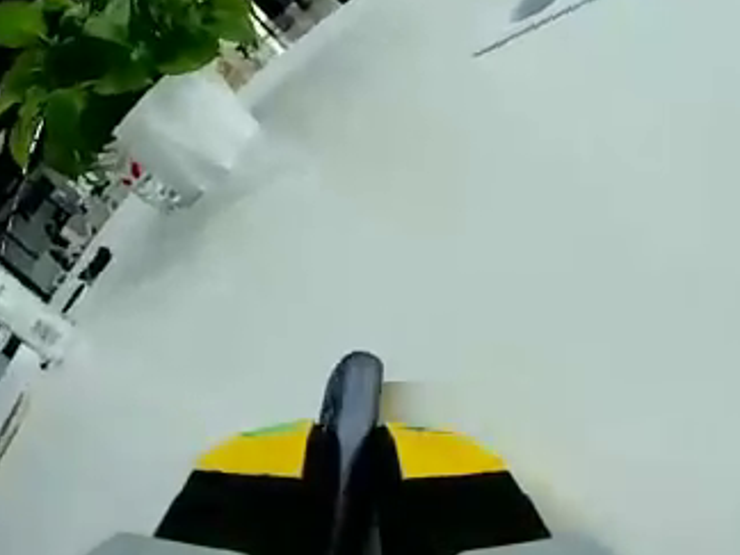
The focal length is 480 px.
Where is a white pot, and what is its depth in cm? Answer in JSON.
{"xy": [188, 131], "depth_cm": 50.6}
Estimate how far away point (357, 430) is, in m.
0.114
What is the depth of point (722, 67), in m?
0.118
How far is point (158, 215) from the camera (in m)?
0.703
